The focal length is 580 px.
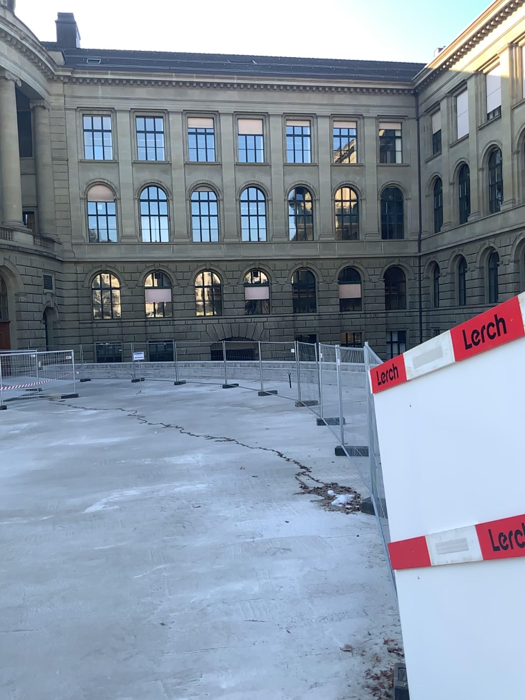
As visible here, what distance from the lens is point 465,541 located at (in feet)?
8.48

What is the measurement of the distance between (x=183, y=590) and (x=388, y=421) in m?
2.74

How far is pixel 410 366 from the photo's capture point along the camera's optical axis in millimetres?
2969

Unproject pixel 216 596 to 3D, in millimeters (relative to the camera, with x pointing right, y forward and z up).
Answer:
(-380, 4871, -2127)

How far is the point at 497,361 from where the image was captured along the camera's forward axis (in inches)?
90.7

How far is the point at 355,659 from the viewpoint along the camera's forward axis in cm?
398

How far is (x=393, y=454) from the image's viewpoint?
3.31 metres

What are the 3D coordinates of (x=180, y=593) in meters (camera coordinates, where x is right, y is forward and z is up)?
(-0.69, 4.95, -2.14)

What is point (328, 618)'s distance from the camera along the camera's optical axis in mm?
4488

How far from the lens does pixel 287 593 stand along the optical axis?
4871mm

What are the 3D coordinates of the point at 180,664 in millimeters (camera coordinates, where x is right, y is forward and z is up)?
(-557, 4000, -2217)

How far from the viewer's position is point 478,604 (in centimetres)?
248

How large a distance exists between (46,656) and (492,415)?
3.58 meters

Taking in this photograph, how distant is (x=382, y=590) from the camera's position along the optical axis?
4898 mm
